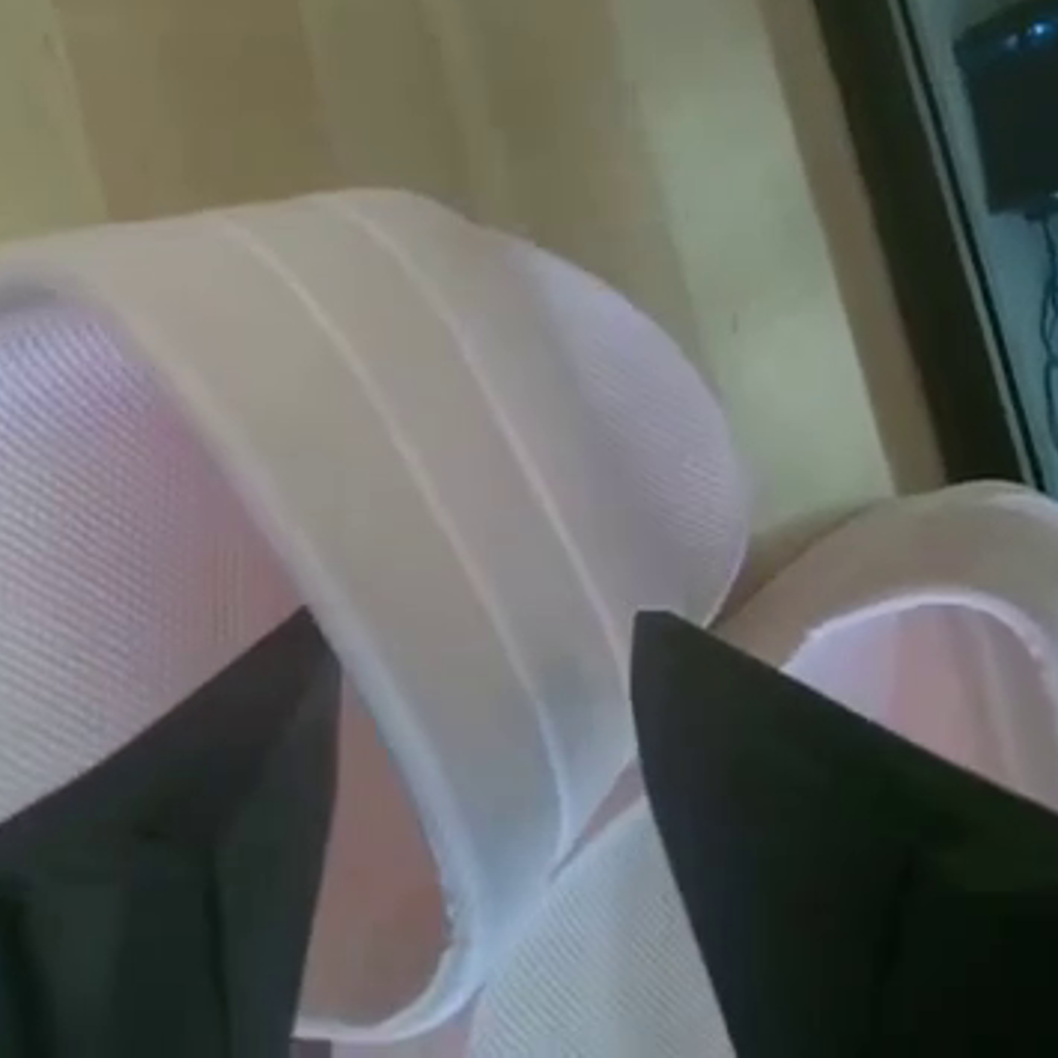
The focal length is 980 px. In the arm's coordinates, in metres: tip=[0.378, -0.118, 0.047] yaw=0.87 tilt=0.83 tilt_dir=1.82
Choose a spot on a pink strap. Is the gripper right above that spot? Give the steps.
Pink strap: at (424, 672)
Where the gripper would land: (459, 693)
Gap right in the image ≈ -0.006 m
Gap up in the image ≈ 0.002 m
Image right, in the arm's axes = (cos(yaw), sin(yaw)) = (cos(0.87), sin(0.87)) = (0.645, 0.764)
Image up, in the arm's axes = (-sin(yaw), cos(yaw)) = (-0.764, 0.645)
Move = gap right · image right + gap up · image up = -0.006 · (0.645, 0.764) + 0.002 · (-0.764, 0.645) = (-0.005, -0.003) m
New position = tip + move = (0.378, -0.118) + (-0.005, -0.003) = (0.373, -0.121) m
Length of the move = √((-0.005)² + (-0.003)²) = 0.006 m
Lined up (within 0.02 m)? 0.006 < 0.02, so yes
